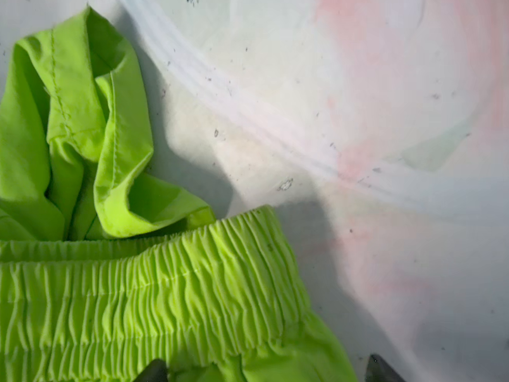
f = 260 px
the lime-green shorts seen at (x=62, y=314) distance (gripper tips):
3.5 inches
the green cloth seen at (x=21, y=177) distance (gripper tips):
6.1 inches
